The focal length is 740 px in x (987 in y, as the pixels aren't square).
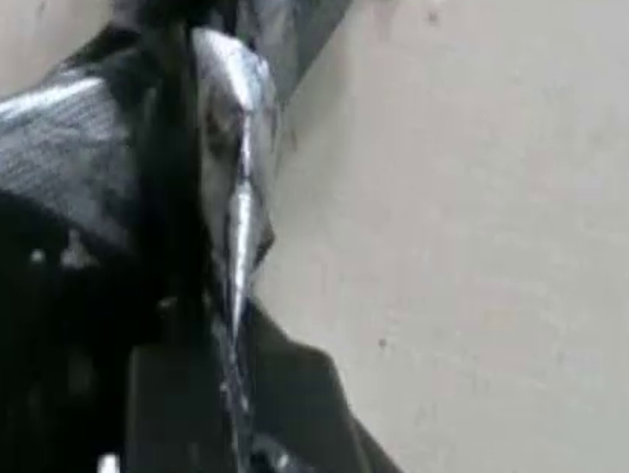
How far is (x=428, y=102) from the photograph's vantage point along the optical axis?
0.491 feet

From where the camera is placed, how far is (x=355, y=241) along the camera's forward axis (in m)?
0.147

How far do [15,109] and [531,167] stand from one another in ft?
0.316

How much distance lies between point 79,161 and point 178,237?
0.019 meters

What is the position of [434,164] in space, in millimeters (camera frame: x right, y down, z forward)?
(21, -10, 149)

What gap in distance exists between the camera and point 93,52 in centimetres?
13.1

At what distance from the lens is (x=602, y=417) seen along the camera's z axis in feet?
0.499

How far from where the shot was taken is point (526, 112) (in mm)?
152

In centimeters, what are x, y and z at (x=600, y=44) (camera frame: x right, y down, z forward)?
(5.2, -2.7, 15.5)

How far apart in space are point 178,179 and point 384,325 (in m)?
0.047

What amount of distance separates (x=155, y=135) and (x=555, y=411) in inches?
3.37

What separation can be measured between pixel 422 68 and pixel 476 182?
19 millimetres

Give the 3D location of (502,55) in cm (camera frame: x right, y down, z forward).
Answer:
(3.4, -2.6, 15.2)

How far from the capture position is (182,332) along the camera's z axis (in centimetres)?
12.2

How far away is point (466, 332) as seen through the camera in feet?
0.488

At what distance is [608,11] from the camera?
155mm

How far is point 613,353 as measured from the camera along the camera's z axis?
0.502ft

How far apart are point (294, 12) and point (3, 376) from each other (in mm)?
66
